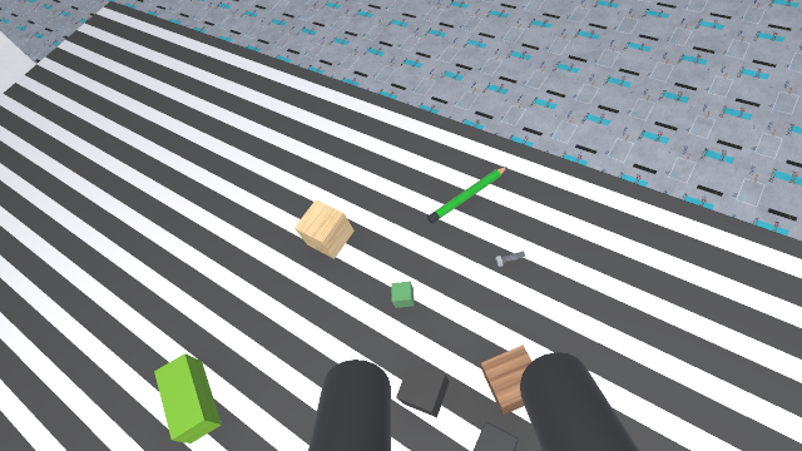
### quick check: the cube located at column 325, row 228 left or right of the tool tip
left

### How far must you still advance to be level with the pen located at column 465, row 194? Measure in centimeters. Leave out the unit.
38.8

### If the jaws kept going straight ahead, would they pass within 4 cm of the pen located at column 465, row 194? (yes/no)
no

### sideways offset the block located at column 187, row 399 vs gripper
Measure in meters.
0.189 left

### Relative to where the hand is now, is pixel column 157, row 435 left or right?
left

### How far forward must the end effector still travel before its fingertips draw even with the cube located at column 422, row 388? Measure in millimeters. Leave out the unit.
238

